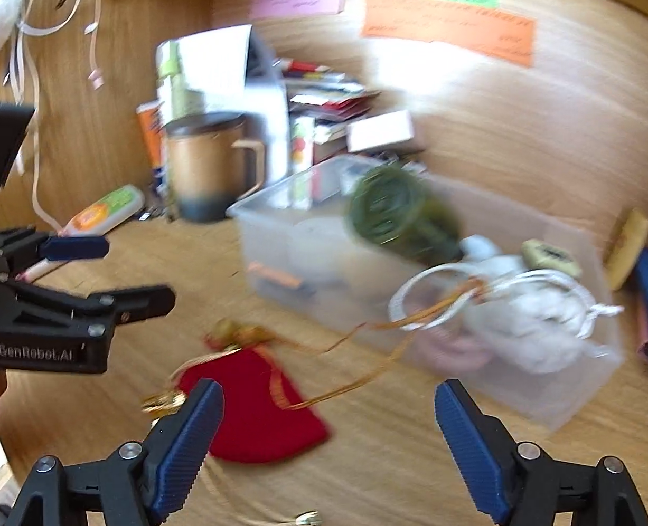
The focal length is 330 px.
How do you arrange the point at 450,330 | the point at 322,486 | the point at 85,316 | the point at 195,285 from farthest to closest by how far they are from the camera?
the point at 195,285 > the point at 450,330 > the point at 322,486 > the point at 85,316

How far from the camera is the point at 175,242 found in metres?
0.319

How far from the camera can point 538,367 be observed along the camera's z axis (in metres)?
0.143

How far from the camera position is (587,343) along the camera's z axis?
0.119 metres

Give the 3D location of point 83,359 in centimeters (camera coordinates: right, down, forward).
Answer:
(-9.7, 3.6, 10.1)

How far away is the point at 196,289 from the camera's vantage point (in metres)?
0.259

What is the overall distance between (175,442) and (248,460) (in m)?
0.085

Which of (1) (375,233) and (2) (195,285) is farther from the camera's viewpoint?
(2) (195,285)

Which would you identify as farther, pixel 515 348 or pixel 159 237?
pixel 159 237

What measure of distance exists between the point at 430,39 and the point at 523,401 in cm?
38.1

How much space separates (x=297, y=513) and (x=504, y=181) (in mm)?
394

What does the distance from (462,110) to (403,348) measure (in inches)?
11.77

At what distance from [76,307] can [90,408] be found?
0.328ft

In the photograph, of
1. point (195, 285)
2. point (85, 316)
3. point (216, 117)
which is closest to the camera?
point (85, 316)

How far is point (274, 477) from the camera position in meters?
0.138

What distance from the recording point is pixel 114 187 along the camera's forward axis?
1.277 feet

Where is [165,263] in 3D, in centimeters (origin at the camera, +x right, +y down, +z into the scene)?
(-15.3, -0.3, 29.0)

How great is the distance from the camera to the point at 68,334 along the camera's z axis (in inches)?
3.81

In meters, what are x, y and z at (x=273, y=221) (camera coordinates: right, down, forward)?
(-0.031, -0.026, 0.201)

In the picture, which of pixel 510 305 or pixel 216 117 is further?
pixel 216 117

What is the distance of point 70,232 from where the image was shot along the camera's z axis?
30.6 cm

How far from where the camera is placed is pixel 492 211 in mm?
265

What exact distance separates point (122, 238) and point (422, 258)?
0.333 m
